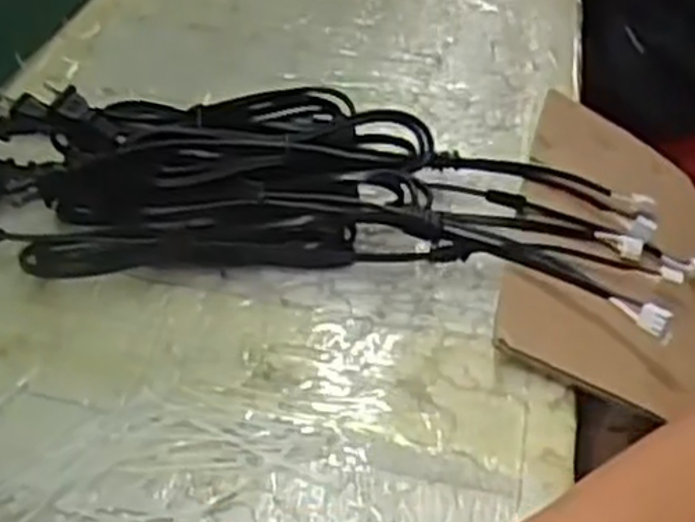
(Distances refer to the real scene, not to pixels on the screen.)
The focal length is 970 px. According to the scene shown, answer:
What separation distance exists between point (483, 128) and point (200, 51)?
0.242m

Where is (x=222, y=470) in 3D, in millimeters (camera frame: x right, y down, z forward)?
(-57, 95, 433)

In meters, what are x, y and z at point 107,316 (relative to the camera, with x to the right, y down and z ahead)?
(-0.129, 0.030, 0.516)

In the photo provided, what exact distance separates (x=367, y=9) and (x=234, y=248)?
1.295 feet

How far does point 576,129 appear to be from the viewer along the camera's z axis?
70.8cm

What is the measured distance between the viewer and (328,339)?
0.515m

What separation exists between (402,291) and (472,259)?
48 mm

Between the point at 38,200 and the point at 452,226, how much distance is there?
239mm

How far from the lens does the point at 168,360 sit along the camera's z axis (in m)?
0.489

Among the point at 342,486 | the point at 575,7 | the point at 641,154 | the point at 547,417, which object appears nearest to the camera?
the point at 342,486

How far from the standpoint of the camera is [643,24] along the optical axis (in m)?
1.290

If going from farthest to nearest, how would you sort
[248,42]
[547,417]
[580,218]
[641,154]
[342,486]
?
[248,42] > [641,154] > [580,218] > [547,417] > [342,486]

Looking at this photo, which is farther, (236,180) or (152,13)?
(152,13)

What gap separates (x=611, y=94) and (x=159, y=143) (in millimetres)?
793

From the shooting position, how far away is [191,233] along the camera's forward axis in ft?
1.808

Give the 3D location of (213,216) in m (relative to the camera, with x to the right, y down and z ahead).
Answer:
(-0.077, -0.025, 0.556)

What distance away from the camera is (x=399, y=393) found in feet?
1.587

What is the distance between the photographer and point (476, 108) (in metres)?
0.750

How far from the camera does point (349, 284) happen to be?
0.557 m

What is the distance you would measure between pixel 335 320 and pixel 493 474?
5.10 inches

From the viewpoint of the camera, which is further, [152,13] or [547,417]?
[152,13]

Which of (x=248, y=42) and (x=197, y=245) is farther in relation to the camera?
(x=248, y=42)

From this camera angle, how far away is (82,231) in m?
0.547
